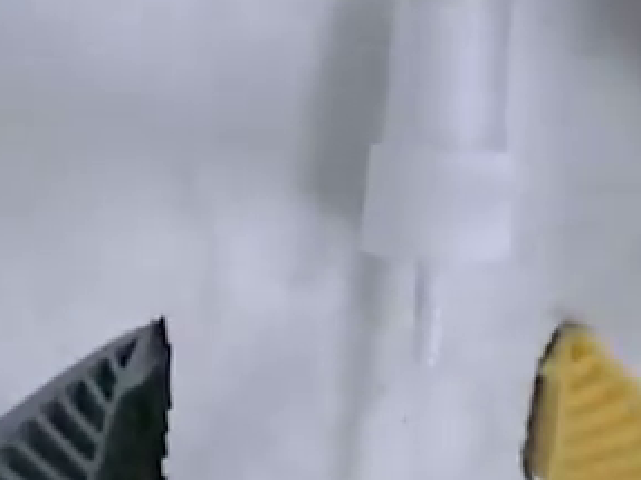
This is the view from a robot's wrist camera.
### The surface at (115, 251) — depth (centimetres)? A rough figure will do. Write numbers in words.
Sixteen centimetres.

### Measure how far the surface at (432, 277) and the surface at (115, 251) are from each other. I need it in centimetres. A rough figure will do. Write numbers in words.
Five centimetres.

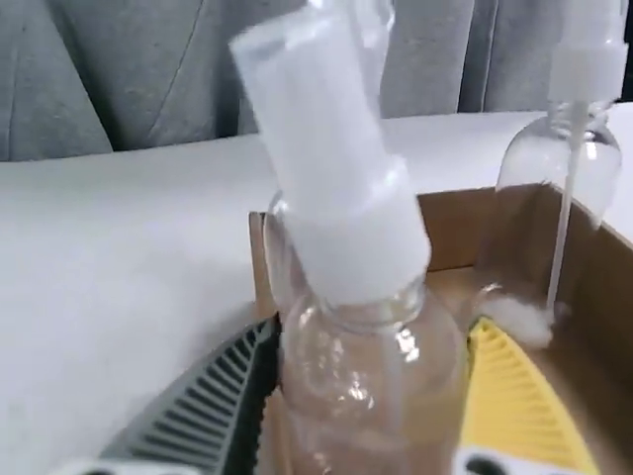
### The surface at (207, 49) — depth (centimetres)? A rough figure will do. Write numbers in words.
Thirty-two centimetres.

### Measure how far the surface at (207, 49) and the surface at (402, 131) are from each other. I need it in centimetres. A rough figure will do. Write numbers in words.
Seventeen centimetres.

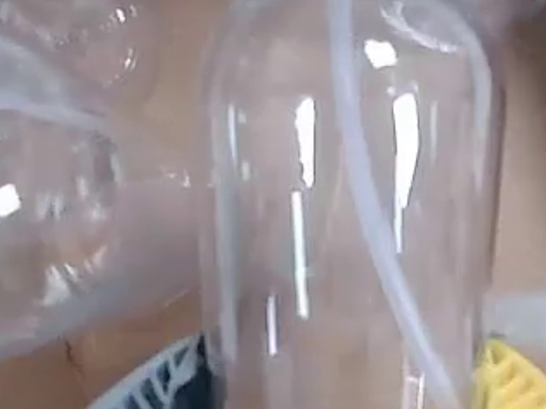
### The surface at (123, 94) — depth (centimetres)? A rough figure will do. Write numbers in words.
Sixteen centimetres.

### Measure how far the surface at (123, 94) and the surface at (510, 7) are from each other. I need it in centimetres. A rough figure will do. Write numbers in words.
Eight centimetres.

